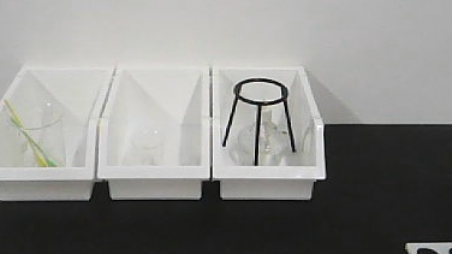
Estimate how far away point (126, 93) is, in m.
0.993
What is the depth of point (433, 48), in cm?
98.7
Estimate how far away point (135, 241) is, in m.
0.776
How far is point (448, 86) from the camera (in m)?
1.013
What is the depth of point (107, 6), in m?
0.946
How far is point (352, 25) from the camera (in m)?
0.959
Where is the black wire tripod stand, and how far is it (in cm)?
(283, 96), 98.7 cm
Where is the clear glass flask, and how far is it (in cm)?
(274, 149), 92.0 cm
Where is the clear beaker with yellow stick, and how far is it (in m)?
(39, 114), 0.993 m
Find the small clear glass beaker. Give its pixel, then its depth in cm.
(149, 137), 98.2 cm
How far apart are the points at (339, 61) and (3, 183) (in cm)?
55.6
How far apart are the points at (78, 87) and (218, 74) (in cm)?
23.3
